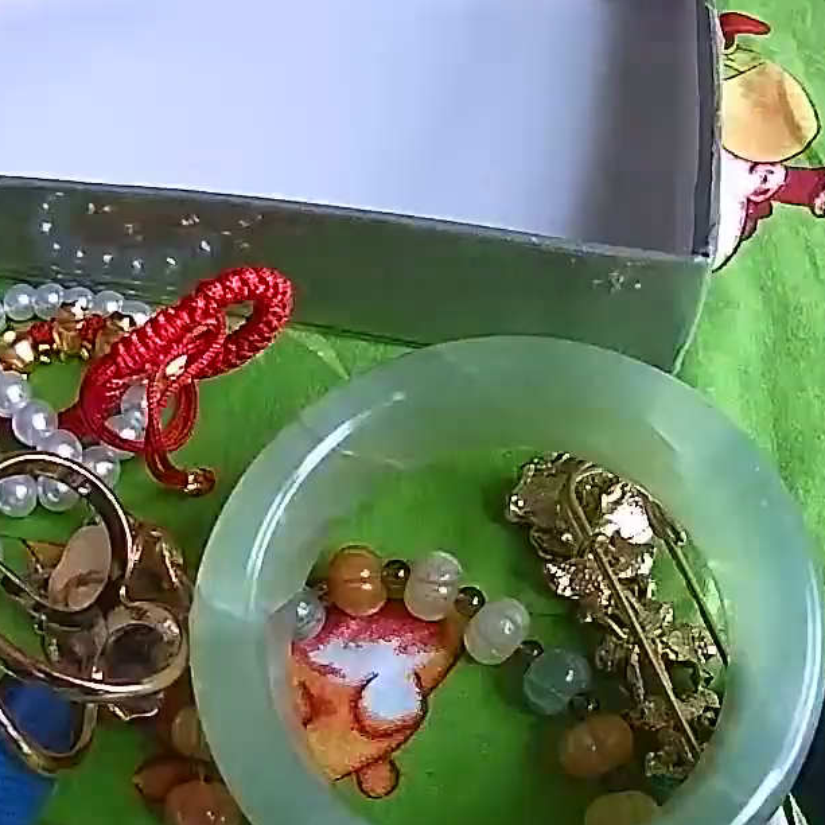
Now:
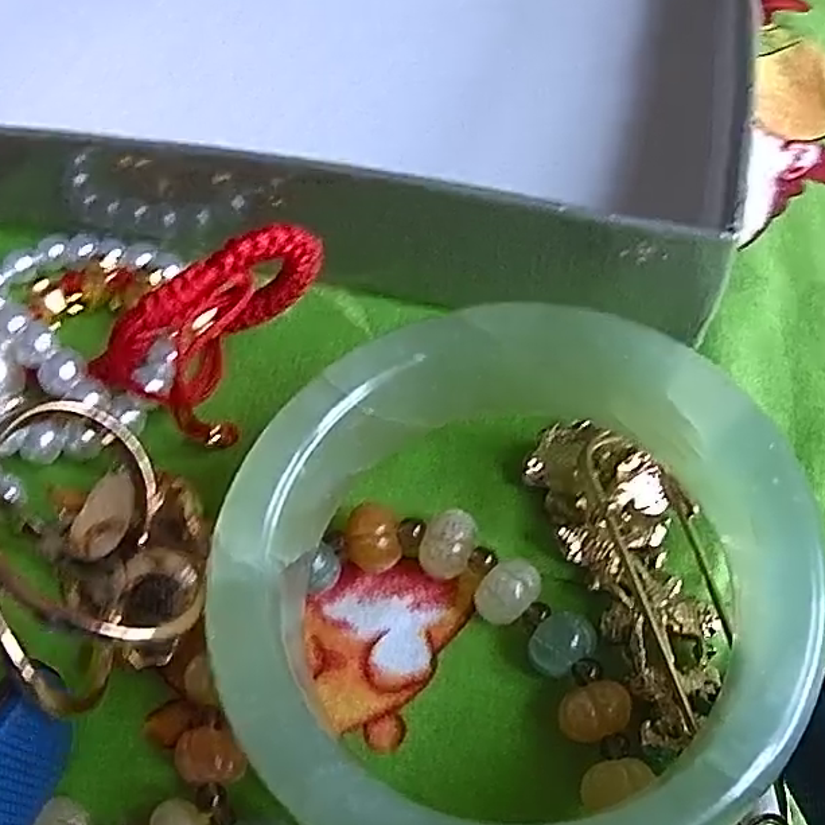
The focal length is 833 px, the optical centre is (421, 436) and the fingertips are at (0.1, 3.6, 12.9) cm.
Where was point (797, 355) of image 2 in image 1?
[775, 377]
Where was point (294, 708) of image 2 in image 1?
[285, 757]
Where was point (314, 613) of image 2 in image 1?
[300, 659]
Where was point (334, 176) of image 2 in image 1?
[302, 216]
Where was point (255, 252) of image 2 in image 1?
[226, 295]
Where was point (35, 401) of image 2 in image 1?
[8, 453]
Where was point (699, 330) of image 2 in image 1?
[676, 356]
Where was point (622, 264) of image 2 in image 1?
[596, 293]
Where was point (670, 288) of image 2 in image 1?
[646, 315]
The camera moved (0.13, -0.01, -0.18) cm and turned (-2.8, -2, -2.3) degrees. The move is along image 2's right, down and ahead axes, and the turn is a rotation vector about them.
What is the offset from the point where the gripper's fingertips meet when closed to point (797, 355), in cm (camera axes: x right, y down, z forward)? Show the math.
Match in image 1: (775, 377)
Lens distortion: too large to triangulate
Depth ≈ 14.7 cm
Right of the camera ≈ 7.2 cm
Down from the camera ≈ -1.5 cm
From the fingertips = (right, down, depth) − fingertips = (7.2, -1.5, 14.7) − (0.1, 3.6, 12.9) = (7.1, -5.1, 1.8) cm
Between the fingers? no
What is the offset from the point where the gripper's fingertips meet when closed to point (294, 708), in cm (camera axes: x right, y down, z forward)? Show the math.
Match in image 1: (285, 757)
Lens distortion: too large to triangulate
Depth ≈ 8.9 cm
Right of the camera ≈ -1.4 cm
Down from the camera ≈ 3.1 cm
From the fingertips = (right, down, depth) − fingertips = (-1.4, 3.1, 8.9) − (0.1, 3.6, 12.9) = (-1.5, -0.5, -4.0) cm
Between the fingers? maybe
